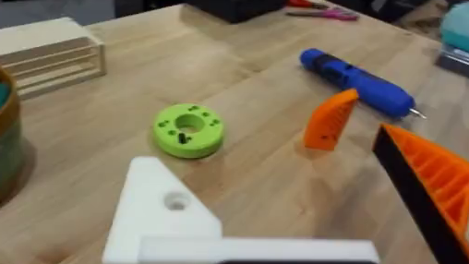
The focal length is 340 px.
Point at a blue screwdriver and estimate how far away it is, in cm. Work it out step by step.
Position in the image: (382, 94)
Edge pixels: (305, 51), (422, 118)
Span in pixels = sqrt((422 - 305)^2 + (118 - 51)^2) = 135 px
Real span: about 21.7 cm
Distance = focal length * real span / span in pixels = 340 * 21.7 / 135 = 54.7 cm
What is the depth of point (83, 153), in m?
0.383
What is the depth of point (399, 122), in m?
0.526
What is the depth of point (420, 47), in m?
0.789
